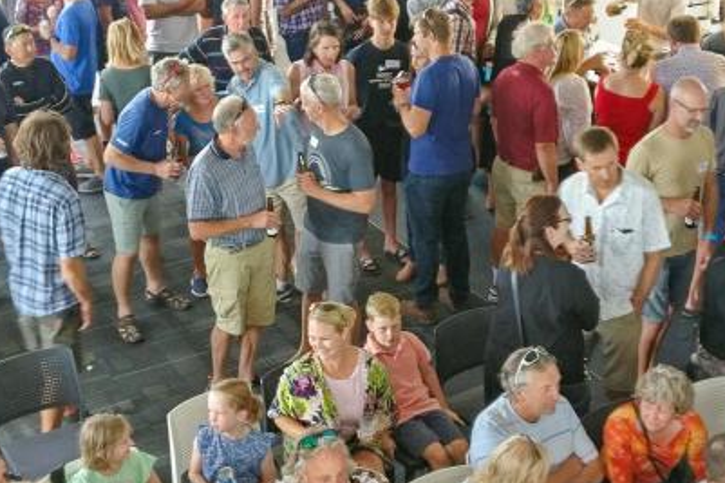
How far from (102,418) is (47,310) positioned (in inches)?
61.7

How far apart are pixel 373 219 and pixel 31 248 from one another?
3.31 m

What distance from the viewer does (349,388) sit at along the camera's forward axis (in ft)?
16.2

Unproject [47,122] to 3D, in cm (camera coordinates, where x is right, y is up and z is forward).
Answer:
(-141, 54, 575)

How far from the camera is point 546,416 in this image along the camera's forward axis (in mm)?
4602

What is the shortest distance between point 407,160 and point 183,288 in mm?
1575

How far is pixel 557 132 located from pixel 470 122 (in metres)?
0.49

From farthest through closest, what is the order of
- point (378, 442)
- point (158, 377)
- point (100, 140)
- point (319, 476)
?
point (100, 140) > point (158, 377) > point (378, 442) > point (319, 476)

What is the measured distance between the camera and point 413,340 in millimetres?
5317

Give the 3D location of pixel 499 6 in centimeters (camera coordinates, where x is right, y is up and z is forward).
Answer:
(109, 187, 994)

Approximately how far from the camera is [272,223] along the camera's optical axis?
6.03m

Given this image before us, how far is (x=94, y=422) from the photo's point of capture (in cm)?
455

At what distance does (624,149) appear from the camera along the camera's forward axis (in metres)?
7.31

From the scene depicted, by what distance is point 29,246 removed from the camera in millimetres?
5872

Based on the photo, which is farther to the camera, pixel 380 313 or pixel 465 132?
pixel 465 132

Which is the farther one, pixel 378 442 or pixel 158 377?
pixel 158 377

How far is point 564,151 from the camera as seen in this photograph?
7481mm

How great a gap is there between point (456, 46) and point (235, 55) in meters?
1.76

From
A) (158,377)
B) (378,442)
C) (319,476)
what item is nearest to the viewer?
(319,476)

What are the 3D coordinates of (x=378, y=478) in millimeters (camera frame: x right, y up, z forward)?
(56, -793, 4241)

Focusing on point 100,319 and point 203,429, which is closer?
point 203,429

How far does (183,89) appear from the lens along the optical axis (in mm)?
6608

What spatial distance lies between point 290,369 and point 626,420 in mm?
1303
